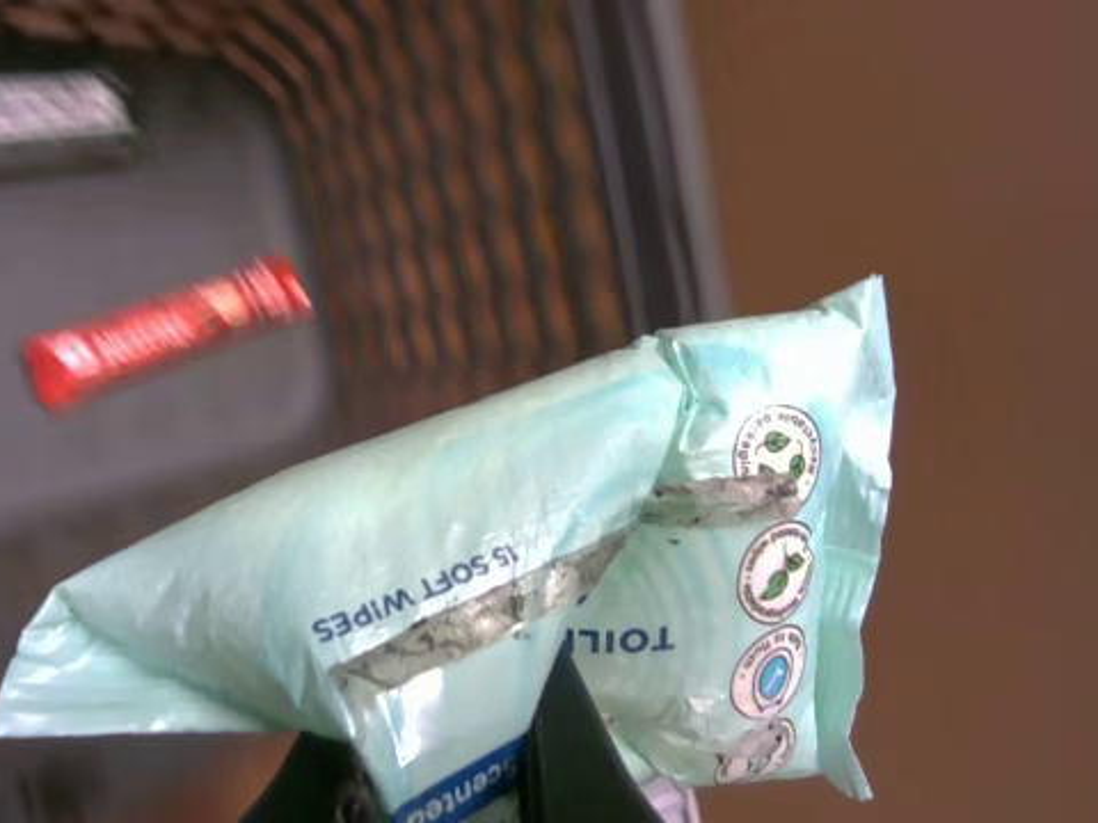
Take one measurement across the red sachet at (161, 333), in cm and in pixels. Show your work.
Real size ~ 15.1 cm
Edge pixels: (30, 378), (301, 286)
Size in pixels = sqrt((301 - 30)**2 + (378 - 286)**2) = 286 px
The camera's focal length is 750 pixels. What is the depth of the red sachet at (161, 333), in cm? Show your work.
Depth = focal length * real size / size in pixels = 750 * 15.1 / 286 = 39.6 cm
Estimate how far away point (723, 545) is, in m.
0.10
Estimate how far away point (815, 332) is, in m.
0.10
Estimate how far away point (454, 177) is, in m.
0.35
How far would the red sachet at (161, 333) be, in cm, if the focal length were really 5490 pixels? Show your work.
Depth = focal length * real size / size in pixels = 5490 * 15.1 / 286 = 289.9 cm
